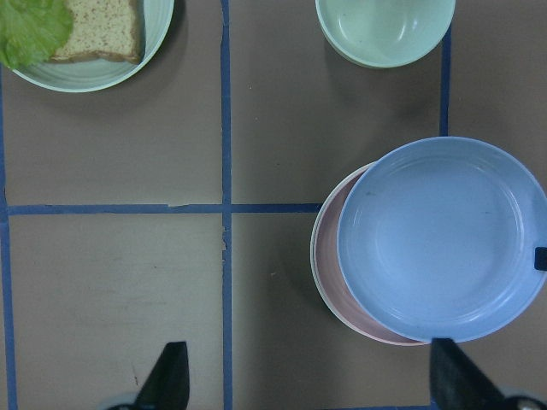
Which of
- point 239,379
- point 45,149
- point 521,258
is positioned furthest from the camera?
point 239,379

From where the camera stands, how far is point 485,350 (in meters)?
0.478

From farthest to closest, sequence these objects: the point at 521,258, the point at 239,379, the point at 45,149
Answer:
1. the point at 239,379
2. the point at 45,149
3. the point at 521,258

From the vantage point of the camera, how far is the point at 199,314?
0.460m

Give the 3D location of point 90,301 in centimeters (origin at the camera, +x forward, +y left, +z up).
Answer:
(45.2, 21.6, -11.0)

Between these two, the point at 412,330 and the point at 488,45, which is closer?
the point at 412,330

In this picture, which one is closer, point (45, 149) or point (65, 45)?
point (65, 45)

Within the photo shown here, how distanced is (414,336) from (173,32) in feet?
1.312

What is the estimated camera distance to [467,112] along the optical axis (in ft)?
1.481

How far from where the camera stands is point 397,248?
0.406m

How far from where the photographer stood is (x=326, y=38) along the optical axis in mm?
438

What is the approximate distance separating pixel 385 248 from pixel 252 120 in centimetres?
19.9

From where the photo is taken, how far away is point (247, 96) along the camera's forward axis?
440 mm

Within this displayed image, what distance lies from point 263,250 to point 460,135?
0.850 feet

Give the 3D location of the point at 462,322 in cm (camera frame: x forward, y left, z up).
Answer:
(39.6, -18.1, -11.7)

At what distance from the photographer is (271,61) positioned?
438mm

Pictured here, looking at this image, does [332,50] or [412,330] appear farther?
[332,50]

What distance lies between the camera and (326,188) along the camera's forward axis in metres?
0.454

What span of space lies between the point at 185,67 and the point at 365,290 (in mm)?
303

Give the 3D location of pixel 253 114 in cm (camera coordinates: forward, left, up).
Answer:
(44.3, 3.0, 10.0)

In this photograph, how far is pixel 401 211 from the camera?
0.401 m

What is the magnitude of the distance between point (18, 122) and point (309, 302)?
379 mm

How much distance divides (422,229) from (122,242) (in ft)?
1.061
